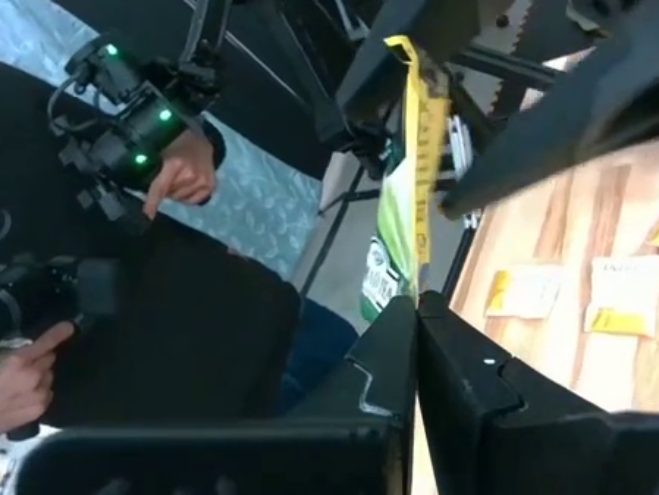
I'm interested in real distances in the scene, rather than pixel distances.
**Question:** Kindly provide the distance between pixel 398,228 and pixel 625,300.
**Answer:** 0.419 metres

**Question:** Given pixel 530,218 and pixel 348,307, return the one farther from the camera.
**Answer:** pixel 348,307

**Question:** What depth would a depth sensor at the camera report for pixel 398,228?
**Answer:** 0.113 metres

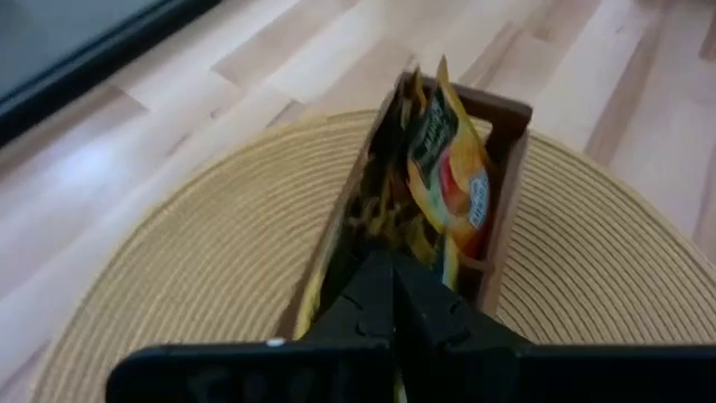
**Question:** Kindly provide the distance between pixel 245,43 and pixel 530,271.
**Answer:** 0.269 metres

**Question:** Given pixel 524,261 and pixel 245,43, return the one farther from the camera.
**Answer:** pixel 245,43

**Question:** What depth would a depth sensor at the camera report for pixel 530,271?
**Answer:** 0.202 metres

